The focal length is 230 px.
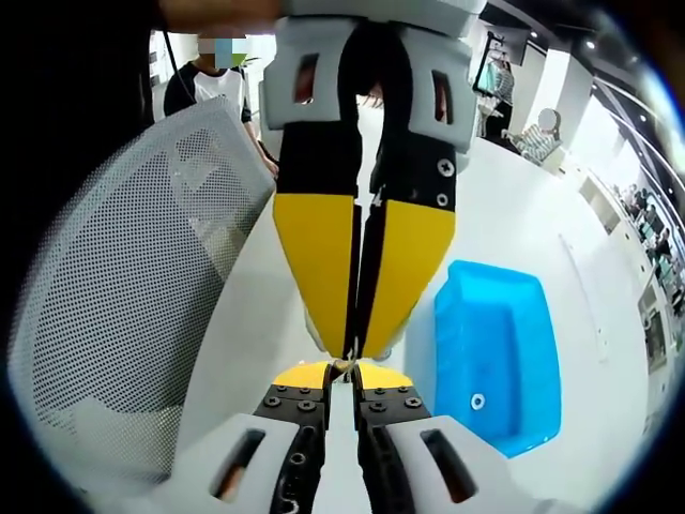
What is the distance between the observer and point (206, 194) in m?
0.22

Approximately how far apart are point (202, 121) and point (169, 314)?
219 mm

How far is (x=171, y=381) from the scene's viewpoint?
0.15m

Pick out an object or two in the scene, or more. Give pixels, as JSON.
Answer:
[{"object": "tweezers", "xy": [345, 365]}]

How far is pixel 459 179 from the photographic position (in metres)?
0.37

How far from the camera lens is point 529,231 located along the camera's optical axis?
30.8 centimetres

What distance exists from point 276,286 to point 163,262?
121 millimetres

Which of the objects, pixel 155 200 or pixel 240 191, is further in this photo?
pixel 240 191

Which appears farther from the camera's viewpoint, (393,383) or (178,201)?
(178,201)

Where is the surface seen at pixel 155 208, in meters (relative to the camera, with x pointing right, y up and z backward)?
(-0.186, 0.053, -0.161)

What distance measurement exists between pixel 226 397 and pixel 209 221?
0.19m

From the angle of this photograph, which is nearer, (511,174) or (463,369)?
(463,369)

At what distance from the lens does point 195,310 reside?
0.653ft

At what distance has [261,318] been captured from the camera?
18.9 cm

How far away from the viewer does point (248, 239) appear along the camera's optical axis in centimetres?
24.1

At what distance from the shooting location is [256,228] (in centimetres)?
25.2

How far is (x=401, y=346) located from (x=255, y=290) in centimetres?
14.5

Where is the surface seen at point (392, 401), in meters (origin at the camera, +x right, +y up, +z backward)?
(0.019, -0.054, -0.074)
